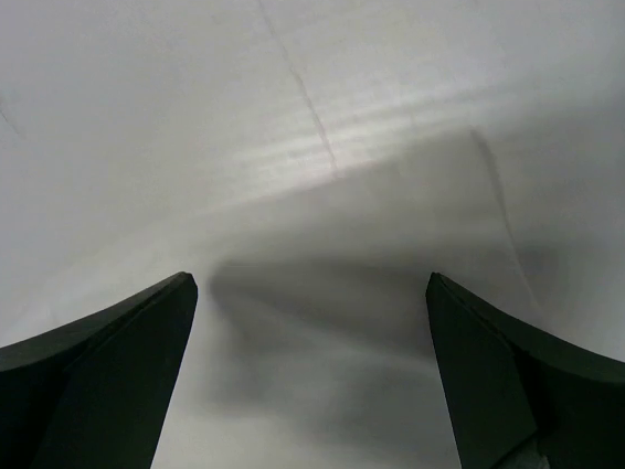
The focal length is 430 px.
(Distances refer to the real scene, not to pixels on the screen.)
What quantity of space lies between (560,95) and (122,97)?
156 mm

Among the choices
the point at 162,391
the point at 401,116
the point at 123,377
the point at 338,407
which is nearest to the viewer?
the point at 123,377

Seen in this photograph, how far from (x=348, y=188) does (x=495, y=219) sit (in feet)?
0.166

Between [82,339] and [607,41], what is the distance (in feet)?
0.532

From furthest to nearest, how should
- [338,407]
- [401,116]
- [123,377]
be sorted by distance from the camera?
[338,407] → [401,116] → [123,377]

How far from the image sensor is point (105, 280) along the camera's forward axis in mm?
182

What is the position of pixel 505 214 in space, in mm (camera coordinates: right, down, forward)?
(64, -7, 141)

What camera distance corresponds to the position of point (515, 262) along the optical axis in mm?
142

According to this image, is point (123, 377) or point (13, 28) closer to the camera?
point (123, 377)

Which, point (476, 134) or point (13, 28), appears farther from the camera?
point (13, 28)

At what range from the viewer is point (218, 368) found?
175 millimetres

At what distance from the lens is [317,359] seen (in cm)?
16.4

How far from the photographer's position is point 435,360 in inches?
6.05

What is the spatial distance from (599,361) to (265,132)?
0.401 feet

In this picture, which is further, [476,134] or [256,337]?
[256,337]

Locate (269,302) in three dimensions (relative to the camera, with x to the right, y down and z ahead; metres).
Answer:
(-0.016, 0.026, 0.165)

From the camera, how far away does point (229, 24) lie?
0.154 meters

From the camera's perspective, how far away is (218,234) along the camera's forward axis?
16.7cm

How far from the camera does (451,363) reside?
12.2 centimetres

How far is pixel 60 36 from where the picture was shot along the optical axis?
0.172 metres

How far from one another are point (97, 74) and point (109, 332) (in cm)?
11.9

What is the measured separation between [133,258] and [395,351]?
110mm

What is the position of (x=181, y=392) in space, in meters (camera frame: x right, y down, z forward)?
(-0.054, 0.066, 0.181)
